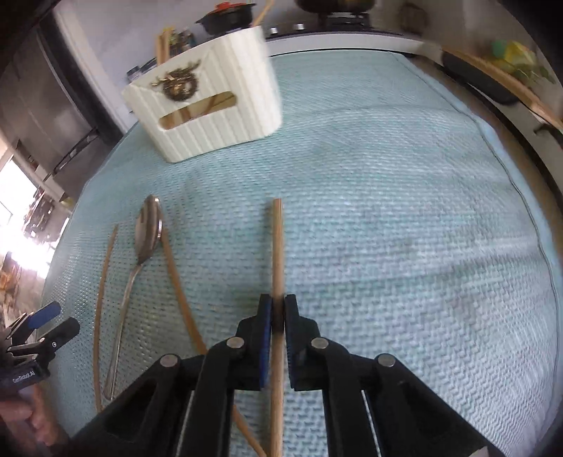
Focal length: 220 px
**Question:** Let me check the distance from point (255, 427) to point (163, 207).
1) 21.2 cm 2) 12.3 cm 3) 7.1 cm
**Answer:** 1

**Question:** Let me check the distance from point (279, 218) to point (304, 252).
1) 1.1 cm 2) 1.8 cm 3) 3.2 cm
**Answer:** 3

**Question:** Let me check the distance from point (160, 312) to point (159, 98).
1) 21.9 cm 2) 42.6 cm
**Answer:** 1

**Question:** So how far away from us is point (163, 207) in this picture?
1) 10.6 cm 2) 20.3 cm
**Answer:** 2

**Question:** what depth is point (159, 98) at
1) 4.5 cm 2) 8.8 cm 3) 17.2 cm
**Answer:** 3

